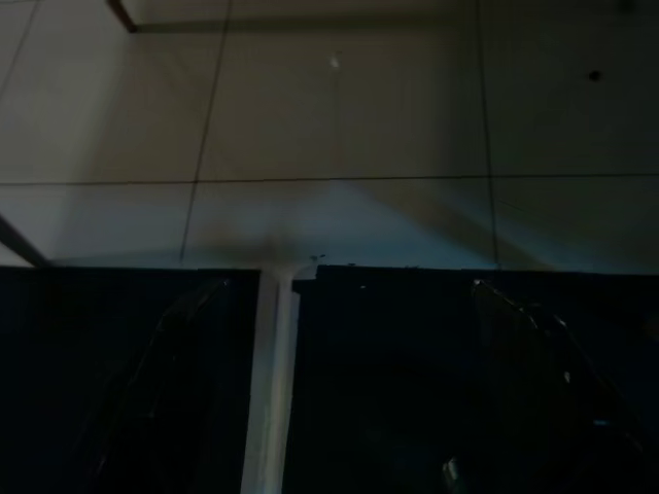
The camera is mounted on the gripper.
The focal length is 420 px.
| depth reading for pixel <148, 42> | 0.976 meters |
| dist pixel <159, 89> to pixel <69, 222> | 0.348 meters |
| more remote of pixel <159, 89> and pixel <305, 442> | pixel <159, 89> |
